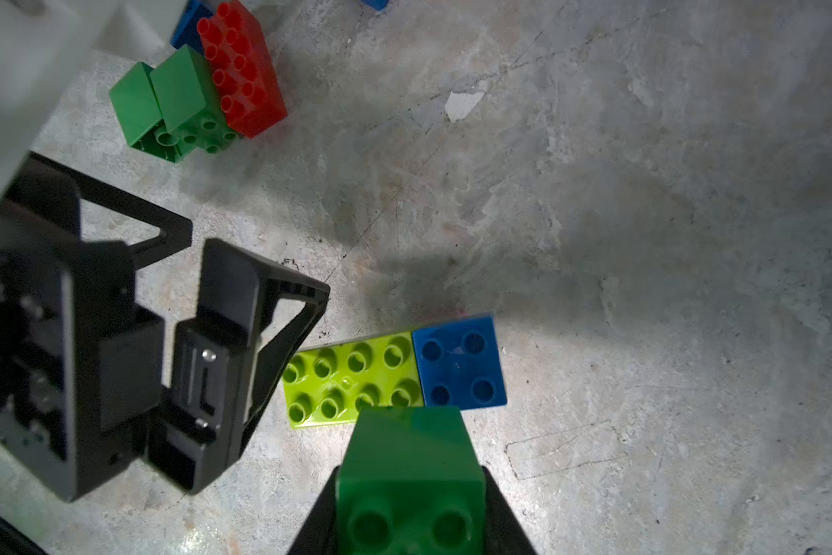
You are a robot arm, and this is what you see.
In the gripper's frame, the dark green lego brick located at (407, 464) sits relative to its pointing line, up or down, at 2.2 cm up.
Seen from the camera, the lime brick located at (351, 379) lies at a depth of 14.5 cm.
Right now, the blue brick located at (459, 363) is 4.8 cm from the gripper tips.
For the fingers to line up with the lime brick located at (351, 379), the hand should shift 2.4 cm left.
